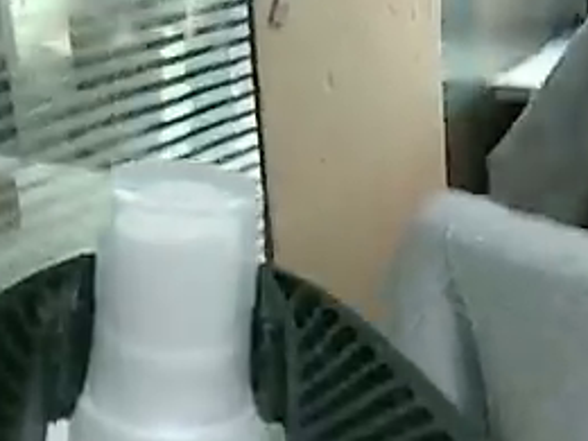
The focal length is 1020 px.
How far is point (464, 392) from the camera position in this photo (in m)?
0.64

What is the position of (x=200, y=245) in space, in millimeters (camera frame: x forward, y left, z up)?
(131, 12, -3)

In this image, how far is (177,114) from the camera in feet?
3.79

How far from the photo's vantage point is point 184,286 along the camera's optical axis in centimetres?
13.2

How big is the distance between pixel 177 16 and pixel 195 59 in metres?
0.06

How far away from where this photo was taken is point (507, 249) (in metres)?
0.59

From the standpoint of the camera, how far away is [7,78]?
933 mm

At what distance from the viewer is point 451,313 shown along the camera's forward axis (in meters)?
0.62

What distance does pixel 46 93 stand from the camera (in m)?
0.98

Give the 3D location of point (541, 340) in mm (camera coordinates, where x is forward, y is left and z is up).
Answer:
(591, -137, -65)

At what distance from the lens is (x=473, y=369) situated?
63.2 centimetres

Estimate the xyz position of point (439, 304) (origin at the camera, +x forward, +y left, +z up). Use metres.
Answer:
(0.624, -0.086, -0.049)

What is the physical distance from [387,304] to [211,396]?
0.53 meters

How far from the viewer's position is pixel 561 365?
0.59 m
